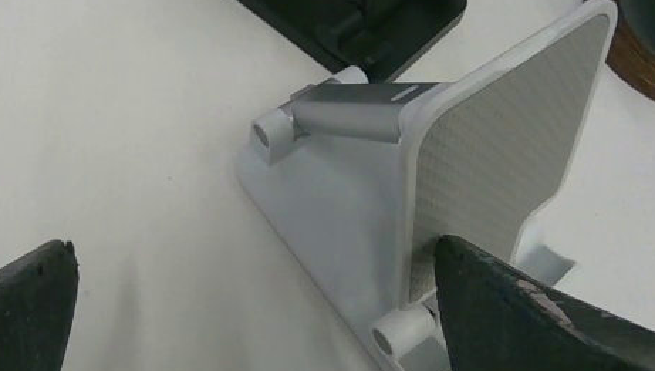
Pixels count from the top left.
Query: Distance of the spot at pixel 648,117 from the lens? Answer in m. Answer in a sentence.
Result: In this image, the depth of the spot at pixel 648,117 is roughly 0.261 meters.
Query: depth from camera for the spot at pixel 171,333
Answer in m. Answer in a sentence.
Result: Measured from the camera, the spot at pixel 171,333 is 0.192 meters away.
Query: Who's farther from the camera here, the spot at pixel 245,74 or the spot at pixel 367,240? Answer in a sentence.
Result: Comparing the spot at pixel 245,74 with the spot at pixel 367,240, the object at greater depth is the spot at pixel 245,74.
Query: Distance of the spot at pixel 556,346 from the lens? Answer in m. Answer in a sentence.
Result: The range from the camera to the spot at pixel 556,346 is 0.093 meters.
